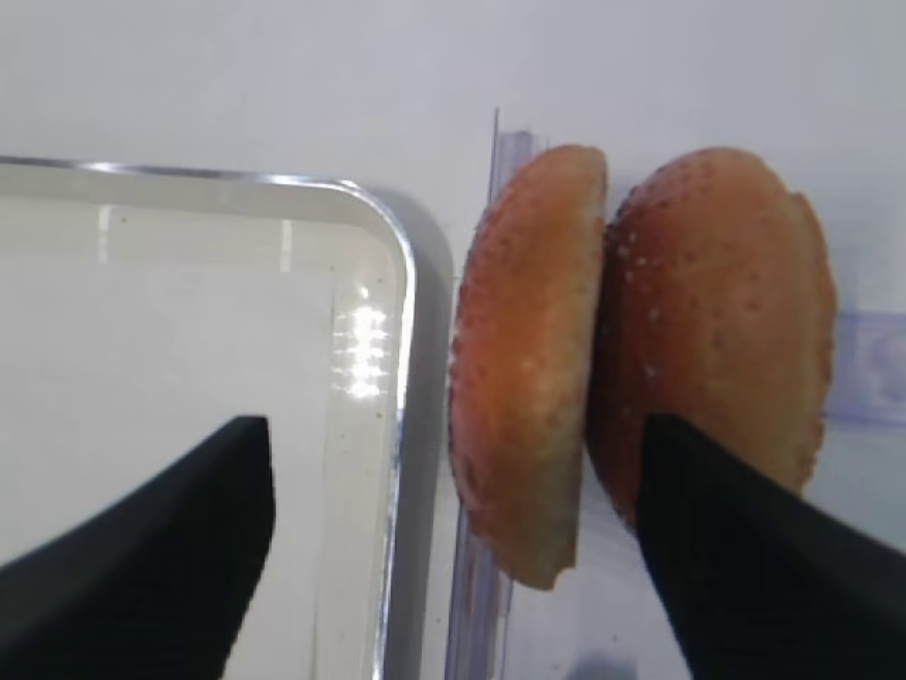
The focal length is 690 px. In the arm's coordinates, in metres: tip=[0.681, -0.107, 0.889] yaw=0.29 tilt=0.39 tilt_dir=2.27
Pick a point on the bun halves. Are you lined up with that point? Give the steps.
Bun halves: pixel (715, 325)
Where the gripper would land: (455, 458)
Error right in the picture ≈ 0.045 m
Error up in the picture ≈ 0.024 m
Picture right, in the arm's axes = (cos(yaw), sin(yaw)) = (cos(0.29), sin(0.29)) = (0.958, 0.286)
Picture up, in the arm's axes = (-sin(yaw), cos(yaw)) = (-0.286, 0.958)
Move = error right · picture right + error up · picture up = 0.045 · (0.958, 0.286) + 0.024 · (-0.286, 0.958) = (0.036, 0.036) m
Goal = tip + move = (0.681, -0.107) + (0.036, 0.036) = (0.717, -0.071) m
Length of the move = √(0.036² + 0.036²) = 0.051 m
Lined up (within 0.02 m)? 0.051 ≥ 0.02, so no
